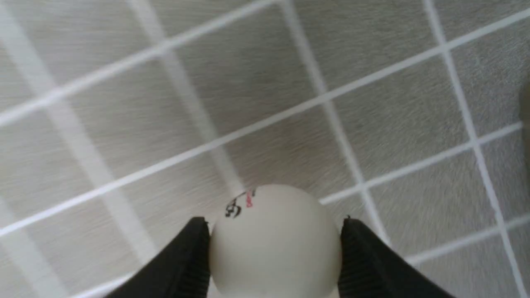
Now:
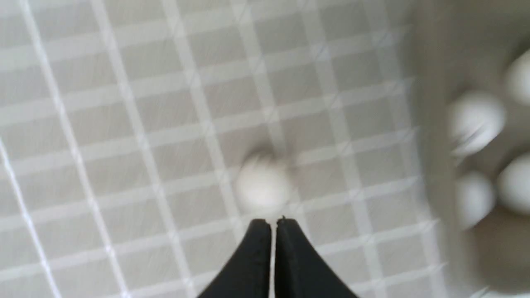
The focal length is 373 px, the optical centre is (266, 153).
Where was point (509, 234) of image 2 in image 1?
out of view
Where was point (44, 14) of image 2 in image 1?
out of view
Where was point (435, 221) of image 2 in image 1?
out of view
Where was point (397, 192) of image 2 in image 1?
out of view
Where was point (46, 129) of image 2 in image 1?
out of view
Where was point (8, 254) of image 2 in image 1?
out of view
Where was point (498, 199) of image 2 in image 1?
out of view
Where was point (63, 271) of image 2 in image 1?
out of view
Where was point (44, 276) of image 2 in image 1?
out of view
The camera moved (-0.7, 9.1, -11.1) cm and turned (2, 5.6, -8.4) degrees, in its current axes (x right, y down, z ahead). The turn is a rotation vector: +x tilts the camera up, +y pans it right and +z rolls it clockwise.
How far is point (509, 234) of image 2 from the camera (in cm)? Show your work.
In image 1: out of view, so can't triangulate
Depth by eye: about 29.6 cm
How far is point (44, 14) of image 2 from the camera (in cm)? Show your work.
In image 1: out of view, so can't triangulate
Depth by eye: about 25.9 cm
